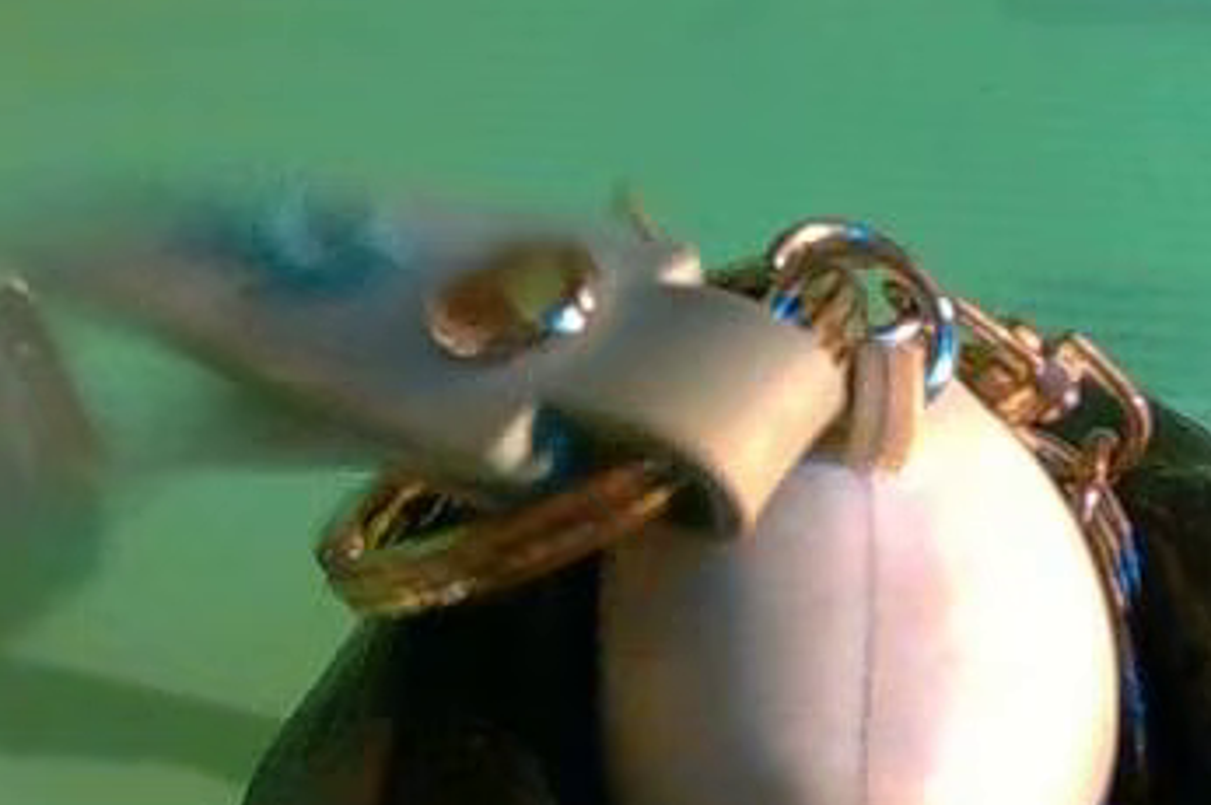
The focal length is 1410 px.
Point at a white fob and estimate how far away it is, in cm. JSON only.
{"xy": [866, 691], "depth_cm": 6.4}
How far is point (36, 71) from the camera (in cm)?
22.4
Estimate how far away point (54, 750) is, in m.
0.163
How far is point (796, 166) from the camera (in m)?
0.190
